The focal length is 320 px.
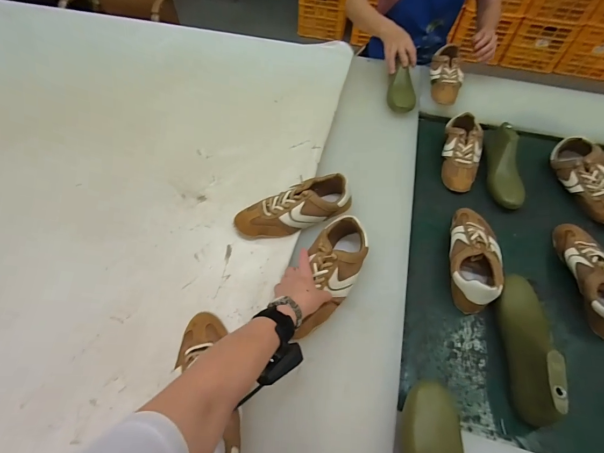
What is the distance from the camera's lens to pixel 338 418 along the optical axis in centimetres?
48.6

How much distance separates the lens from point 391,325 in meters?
0.566

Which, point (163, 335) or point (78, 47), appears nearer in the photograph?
point (163, 335)

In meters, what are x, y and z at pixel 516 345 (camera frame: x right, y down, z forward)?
(0.375, 0.209, 0.563)

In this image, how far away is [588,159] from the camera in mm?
814

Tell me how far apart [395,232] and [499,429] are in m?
0.376

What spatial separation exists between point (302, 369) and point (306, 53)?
3.460 feet

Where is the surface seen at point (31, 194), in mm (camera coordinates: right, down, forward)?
(-515, -62, 596)

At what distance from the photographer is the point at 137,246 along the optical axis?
648 mm

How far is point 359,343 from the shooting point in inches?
21.57

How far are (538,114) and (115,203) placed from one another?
4.142ft

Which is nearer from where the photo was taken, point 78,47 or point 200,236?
point 200,236

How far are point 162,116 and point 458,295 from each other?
835mm

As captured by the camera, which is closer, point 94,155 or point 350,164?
point 94,155

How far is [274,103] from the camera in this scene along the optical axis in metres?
0.999

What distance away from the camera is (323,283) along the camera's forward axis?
0.563 m

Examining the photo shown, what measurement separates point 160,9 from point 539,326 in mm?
2159

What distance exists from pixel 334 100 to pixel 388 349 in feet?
2.515

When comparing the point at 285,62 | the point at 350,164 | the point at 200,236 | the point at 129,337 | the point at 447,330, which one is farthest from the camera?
the point at 285,62

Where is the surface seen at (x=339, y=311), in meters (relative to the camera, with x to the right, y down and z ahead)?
(0.068, 0.156, 0.581)

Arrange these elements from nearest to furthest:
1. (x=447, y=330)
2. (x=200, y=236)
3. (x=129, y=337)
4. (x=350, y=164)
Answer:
(x=129, y=337)
(x=447, y=330)
(x=200, y=236)
(x=350, y=164)

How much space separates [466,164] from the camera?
2.688 feet

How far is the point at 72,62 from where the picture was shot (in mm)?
985
